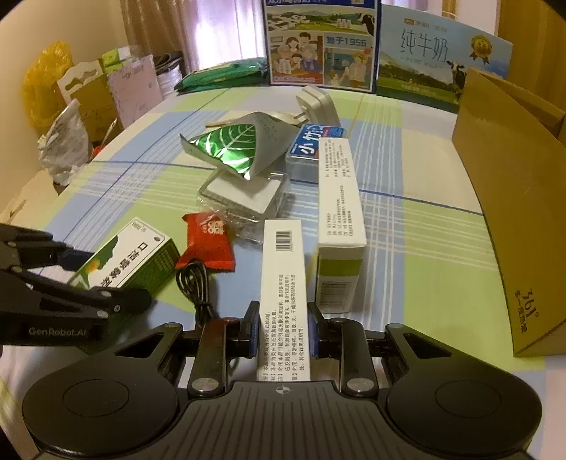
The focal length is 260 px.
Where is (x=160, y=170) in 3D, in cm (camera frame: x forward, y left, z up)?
(31.3, 15.9, 9.8)

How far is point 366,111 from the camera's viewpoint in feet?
1.28

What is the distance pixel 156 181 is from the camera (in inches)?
11.71

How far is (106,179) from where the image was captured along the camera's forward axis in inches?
12.50

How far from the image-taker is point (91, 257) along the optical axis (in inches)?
7.11

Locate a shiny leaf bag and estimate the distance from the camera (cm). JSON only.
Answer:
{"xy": [230, 149], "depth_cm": 22.3}

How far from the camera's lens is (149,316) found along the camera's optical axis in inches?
7.14

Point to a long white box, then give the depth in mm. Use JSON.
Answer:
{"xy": [284, 293], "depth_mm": 134}

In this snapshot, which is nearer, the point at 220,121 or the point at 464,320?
the point at 464,320

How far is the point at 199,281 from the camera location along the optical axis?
0.596 ft

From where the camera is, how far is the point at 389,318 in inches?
6.71

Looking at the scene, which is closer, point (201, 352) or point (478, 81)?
point (201, 352)

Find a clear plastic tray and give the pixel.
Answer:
(244, 197)

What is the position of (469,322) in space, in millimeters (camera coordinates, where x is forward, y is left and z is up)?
(159, -142, -59)

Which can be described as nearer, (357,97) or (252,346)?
(252,346)

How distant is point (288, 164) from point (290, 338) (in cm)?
19.6

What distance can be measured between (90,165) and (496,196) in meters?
0.57

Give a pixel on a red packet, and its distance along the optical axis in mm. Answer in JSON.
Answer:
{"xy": [207, 243], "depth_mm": 204}

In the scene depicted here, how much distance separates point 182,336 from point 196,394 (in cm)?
3.5

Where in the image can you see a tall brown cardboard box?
(512, 219)

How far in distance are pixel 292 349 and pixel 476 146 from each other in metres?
0.32

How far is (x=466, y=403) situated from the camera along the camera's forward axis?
0.139 feet
